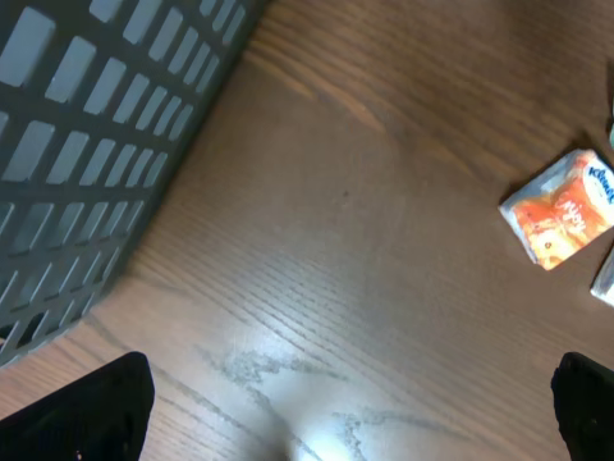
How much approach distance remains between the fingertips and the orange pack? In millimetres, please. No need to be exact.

About 185 millimeters.

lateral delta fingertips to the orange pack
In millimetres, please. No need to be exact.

149 millimeters right.

